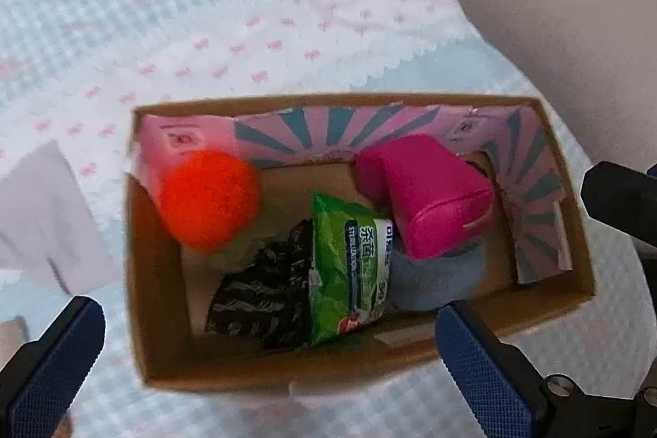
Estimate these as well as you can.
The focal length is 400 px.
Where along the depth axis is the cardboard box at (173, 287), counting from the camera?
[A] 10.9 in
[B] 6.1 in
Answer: [A]
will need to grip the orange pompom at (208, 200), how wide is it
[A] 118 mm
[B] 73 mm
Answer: [B]
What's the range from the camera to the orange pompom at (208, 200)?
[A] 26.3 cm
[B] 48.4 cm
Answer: [A]
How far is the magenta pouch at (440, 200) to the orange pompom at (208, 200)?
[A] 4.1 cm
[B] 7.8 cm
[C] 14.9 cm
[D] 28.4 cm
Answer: [C]
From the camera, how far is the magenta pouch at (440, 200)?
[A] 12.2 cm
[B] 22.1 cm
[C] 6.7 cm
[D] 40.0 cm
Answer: [B]
